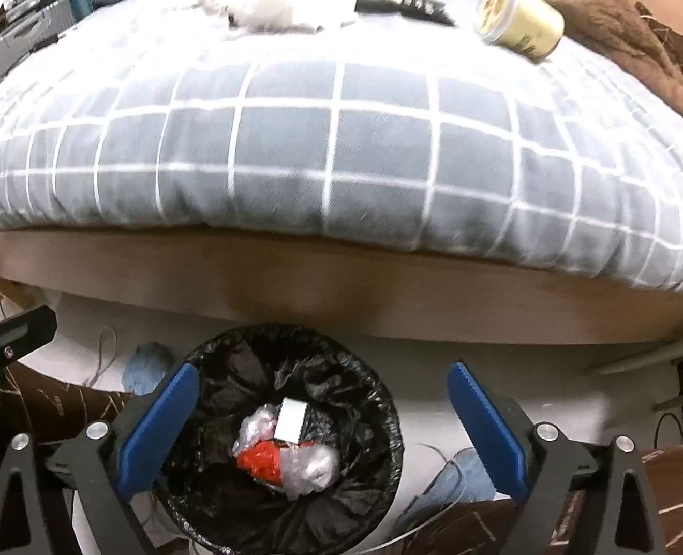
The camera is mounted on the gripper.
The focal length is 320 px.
What's the camera depth reading for the bed at 318,147 in centimetres? Return JSON.
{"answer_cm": 14.4}
I'd like the distance from the camera to the surface at 287,84. [centimetres] Return JSON.
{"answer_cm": 14.3}
Range to the surface at 531,64 in centimetres? Return JSON.
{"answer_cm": 20.0}
